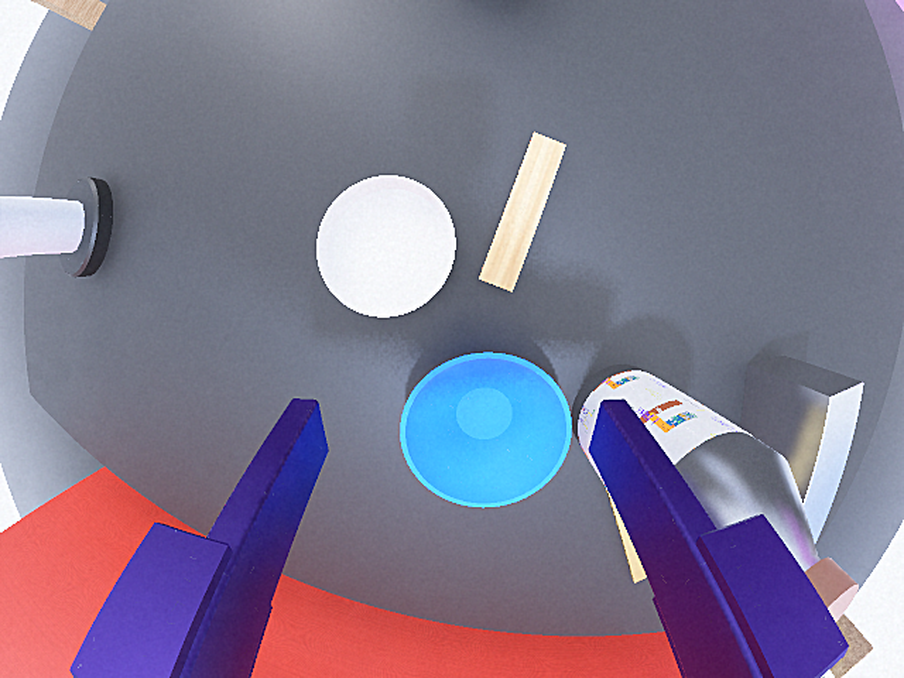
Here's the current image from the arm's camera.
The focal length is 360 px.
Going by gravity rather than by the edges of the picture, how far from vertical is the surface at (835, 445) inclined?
90°.
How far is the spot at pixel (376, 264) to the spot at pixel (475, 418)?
10.0 cm.
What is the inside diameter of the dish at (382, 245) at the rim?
6.9 cm.
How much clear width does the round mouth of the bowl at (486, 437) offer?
7.9 cm.
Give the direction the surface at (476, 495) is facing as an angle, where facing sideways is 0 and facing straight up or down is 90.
27°.
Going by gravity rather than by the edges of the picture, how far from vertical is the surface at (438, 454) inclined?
39°.
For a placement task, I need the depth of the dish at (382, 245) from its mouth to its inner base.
1.3 cm.
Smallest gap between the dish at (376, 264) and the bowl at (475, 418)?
3.1 cm.
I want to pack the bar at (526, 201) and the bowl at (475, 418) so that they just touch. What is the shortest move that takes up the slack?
3.6 cm.
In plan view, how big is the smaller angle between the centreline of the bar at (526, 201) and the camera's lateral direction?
70°.
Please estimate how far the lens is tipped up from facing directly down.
10°.
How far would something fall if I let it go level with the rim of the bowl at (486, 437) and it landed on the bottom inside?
3.1 cm.
